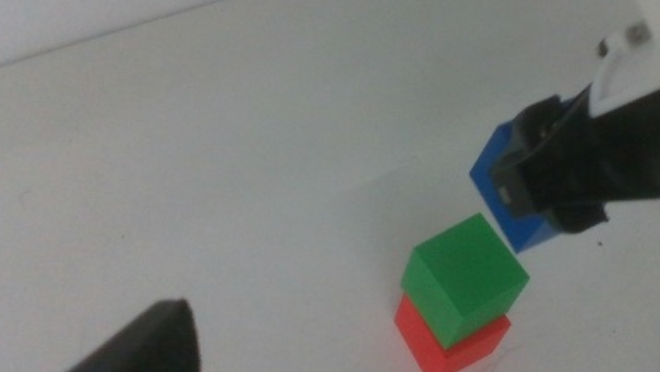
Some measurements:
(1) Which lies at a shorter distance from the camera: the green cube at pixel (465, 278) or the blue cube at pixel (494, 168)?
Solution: blue cube
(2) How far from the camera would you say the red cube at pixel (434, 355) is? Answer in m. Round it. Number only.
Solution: 0.48
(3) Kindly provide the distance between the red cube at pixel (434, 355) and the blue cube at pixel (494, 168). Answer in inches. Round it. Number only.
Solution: 7
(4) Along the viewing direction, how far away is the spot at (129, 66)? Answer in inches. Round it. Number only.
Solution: 26
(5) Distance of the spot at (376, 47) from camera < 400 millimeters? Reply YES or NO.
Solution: NO
